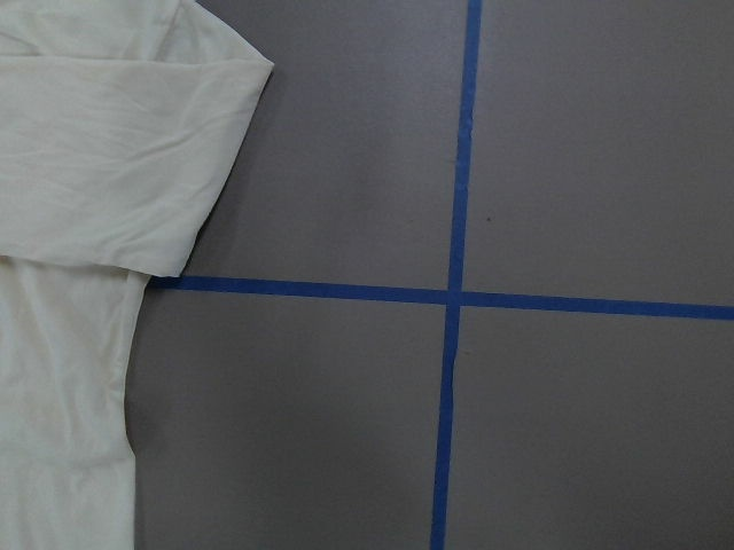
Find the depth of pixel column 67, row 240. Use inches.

Somewhere near 13.7in.

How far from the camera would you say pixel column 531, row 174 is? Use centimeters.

It's roughly 37.5cm from the lens.

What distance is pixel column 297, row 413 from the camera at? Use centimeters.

That's 36.2cm.

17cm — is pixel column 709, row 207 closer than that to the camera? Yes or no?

no

